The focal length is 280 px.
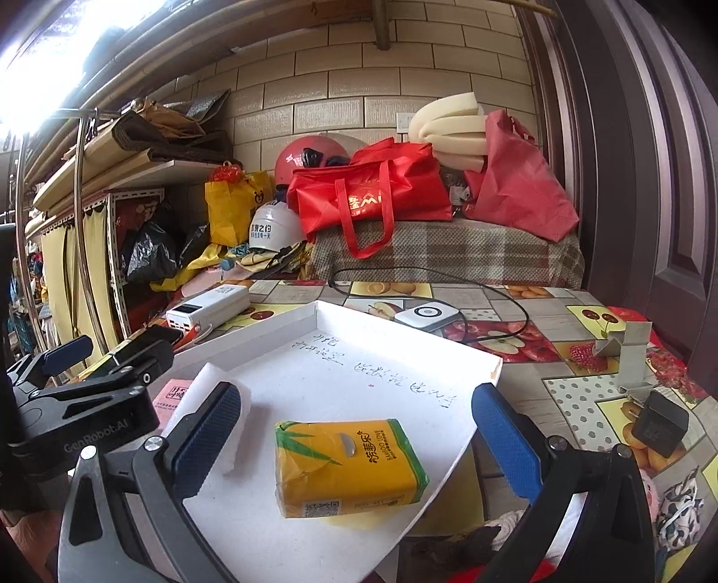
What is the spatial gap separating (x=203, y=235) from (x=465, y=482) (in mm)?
934

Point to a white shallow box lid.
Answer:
(382, 377)

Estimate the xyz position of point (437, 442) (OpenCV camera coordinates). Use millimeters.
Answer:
(62, 106, 187)

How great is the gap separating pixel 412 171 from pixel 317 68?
695 millimetres

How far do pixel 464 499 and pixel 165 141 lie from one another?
38.79 inches

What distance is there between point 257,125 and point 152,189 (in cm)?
49.3

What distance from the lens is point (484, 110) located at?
0.74 m

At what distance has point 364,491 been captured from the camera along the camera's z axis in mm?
104

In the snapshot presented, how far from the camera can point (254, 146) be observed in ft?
3.01

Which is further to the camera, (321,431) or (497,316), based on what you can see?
(497,316)

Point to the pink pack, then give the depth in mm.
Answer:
[173,395], 188 mm

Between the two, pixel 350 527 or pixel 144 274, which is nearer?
pixel 350 527

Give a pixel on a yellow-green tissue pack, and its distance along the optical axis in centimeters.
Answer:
(348, 467), 11.4 centimeters

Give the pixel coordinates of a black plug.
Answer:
(660, 428)

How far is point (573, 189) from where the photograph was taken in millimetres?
561

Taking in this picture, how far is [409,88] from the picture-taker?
0.76 meters

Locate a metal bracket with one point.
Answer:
(628, 359)

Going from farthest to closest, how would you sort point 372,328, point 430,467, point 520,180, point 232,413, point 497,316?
point 520,180 → point 497,316 → point 372,328 → point 430,467 → point 232,413

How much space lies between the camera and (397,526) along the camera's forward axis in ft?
0.40

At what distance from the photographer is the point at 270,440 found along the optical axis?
19.1 centimetres

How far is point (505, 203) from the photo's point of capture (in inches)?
21.89

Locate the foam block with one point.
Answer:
(211, 386)

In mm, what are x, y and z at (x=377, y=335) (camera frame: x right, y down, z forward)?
(24, 34, 306)
